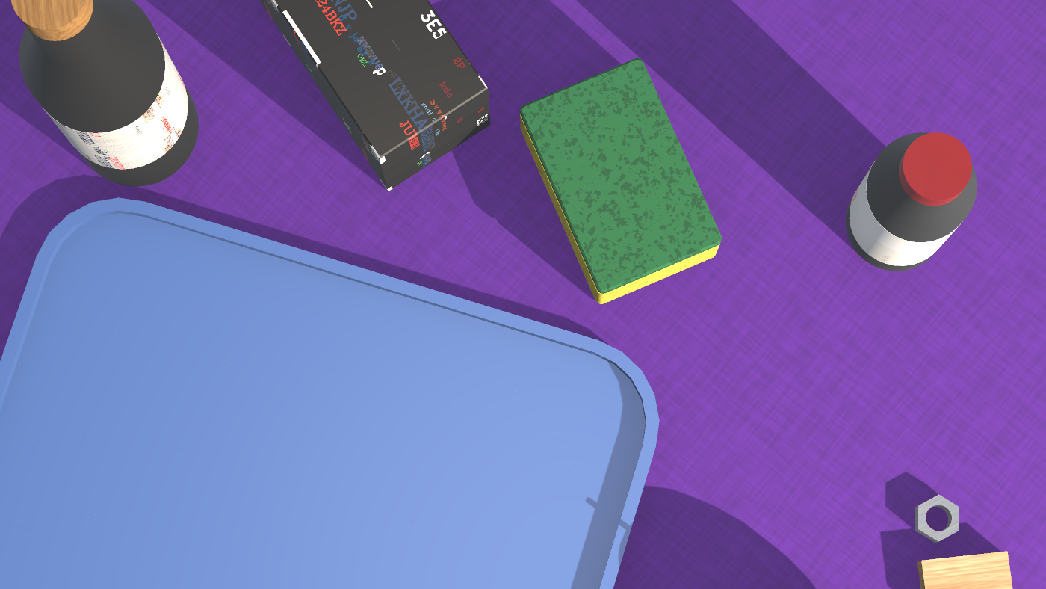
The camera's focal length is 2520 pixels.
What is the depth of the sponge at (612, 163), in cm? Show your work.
Actual size ~ 10.1 cm
Opposite edges: (577, 83), (662, 278)
Size in the image = sqrt((662 - 577)**2 + (278 - 83)**2) = 213 px
Distance from the camera = focal length * actual size / size in the image = 2520 * 10.1 / 213 = 119.5 cm
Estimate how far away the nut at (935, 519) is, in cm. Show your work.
Actual size ~ 2.3 cm
Opposite edges: (915, 530), (959, 507)
Size in the image = sqrt((959 - 915)**2 + (530 - 507)**2) = 50 px
Distance from the camera = focal length * actual size / size in the image = 2520 * 2.3 / 50 = 115.9 cm
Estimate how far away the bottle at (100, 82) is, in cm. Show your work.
Actual size ~ 5.8 cm
Opposite edges: (46, 112), (164, 48)
Size in the image = sqrt((164 - 46)**2 + (112 - 48)**2) = 134 px
Distance from the camera = focal length * actual size / size in the image = 2520 * 5.8 / 134 = 109.1 cm
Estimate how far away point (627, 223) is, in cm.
118.1
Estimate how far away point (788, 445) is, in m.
1.20
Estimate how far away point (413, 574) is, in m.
1.19
